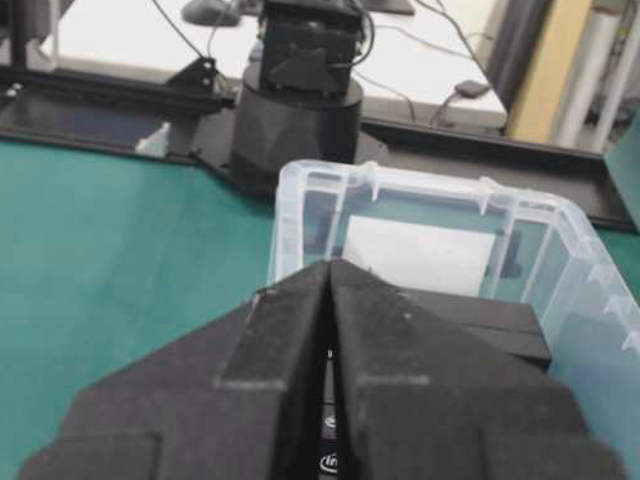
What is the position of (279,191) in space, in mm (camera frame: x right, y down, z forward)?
(-24, -29, 487)

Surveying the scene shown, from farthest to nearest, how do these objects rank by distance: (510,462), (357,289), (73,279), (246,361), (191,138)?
(191,138), (73,279), (357,289), (246,361), (510,462)

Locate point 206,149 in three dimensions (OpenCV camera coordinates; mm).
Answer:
(-108, -86, 782)

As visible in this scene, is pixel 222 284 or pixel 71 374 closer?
pixel 71 374

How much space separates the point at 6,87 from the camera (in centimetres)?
87.6

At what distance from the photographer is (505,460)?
78 millimetres

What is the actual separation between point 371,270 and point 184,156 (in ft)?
1.071

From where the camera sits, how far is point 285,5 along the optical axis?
730 millimetres

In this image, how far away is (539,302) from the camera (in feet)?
1.701

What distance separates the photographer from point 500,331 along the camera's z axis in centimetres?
45.7

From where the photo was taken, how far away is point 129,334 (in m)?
0.579

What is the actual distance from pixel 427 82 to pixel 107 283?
0.680m

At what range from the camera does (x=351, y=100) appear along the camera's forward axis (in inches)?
30.05

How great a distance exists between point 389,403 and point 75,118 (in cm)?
80.7

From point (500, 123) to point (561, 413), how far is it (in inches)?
42.80

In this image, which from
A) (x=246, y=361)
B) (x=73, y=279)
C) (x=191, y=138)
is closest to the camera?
(x=246, y=361)

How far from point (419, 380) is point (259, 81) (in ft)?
2.261

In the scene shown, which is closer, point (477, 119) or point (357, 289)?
point (357, 289)

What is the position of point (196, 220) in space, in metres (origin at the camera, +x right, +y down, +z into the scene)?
(-0.108, -0.017, 0.720)

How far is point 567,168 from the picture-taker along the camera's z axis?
0.929 metres

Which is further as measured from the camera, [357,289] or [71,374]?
[71,374]

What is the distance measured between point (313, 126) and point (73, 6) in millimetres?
623

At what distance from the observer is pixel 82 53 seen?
1.048 m
